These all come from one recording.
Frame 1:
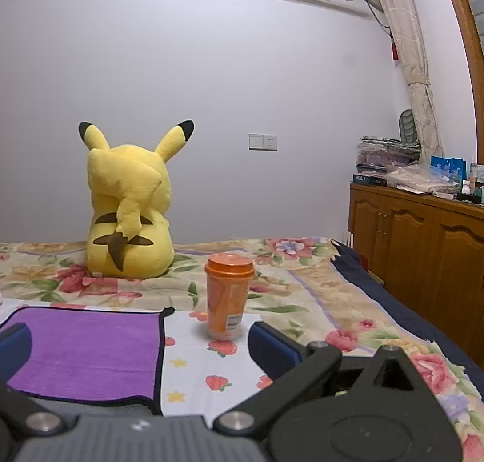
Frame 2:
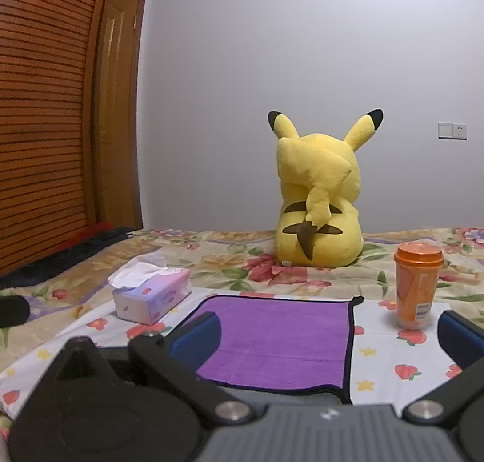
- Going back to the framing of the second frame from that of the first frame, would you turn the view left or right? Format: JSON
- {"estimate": "left"}
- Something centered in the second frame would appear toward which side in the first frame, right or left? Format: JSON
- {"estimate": "left"}
